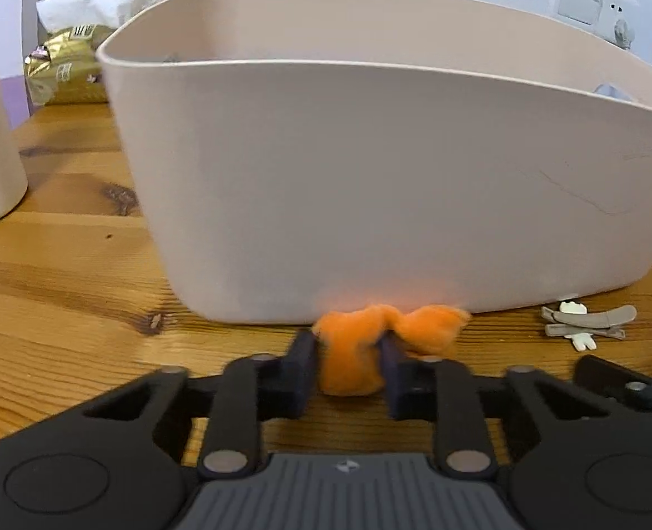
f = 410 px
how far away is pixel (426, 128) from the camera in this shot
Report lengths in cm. Its depth is about 10.3 cm.
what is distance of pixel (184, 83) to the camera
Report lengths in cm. The camera is 9.0 cm from pixel (184, 83).
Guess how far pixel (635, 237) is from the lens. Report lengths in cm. 15.7 cm from the camera.
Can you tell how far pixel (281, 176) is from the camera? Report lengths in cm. About 11.3 cm from the camera.
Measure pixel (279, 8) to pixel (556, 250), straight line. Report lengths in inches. Looks like 9.1 in.
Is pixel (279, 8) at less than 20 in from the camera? Yes.
